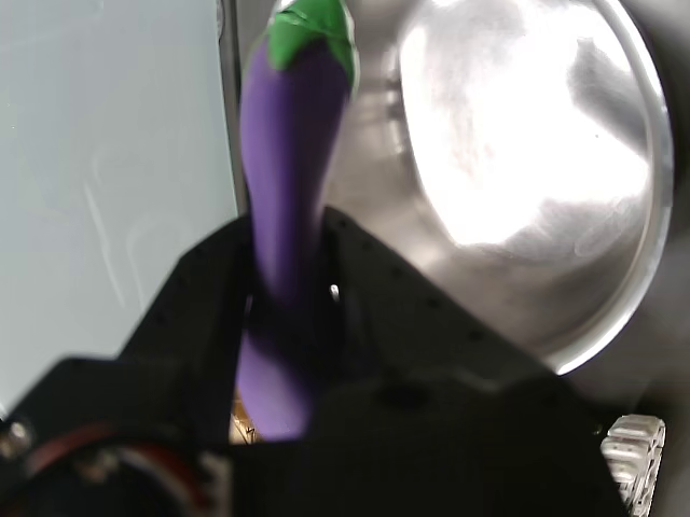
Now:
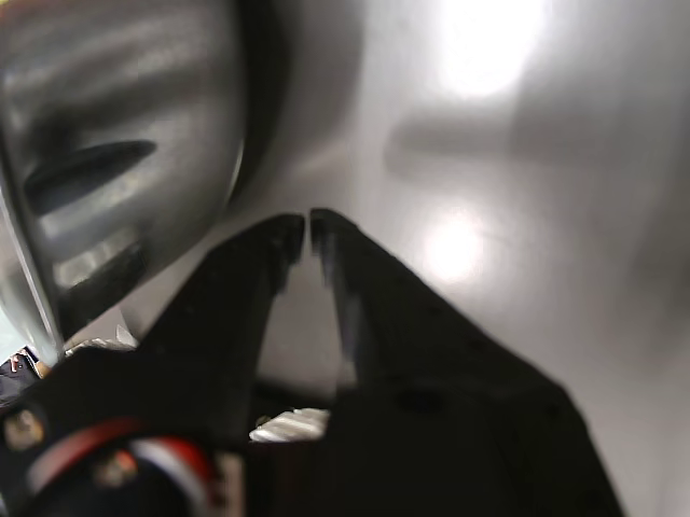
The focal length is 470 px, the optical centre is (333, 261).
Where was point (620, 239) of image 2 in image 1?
out of view
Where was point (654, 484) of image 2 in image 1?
out of view
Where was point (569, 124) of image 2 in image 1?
out of view
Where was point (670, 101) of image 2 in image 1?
out of view
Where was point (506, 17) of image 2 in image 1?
out of view
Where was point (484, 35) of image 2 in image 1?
out of view
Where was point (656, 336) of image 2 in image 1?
out of view
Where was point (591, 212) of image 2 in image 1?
out of view
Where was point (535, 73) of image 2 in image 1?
out of view
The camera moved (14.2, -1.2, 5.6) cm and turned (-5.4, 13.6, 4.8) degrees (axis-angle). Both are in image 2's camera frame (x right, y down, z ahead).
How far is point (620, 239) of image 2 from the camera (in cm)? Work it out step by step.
Match in image 1: out of view, so can't triangulate
Estimated depth ≈ 11.1 cm
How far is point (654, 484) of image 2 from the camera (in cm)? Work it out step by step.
Match in image 1: out of view, so can't triangulate
Estimated depth ≈ 13.5 cm
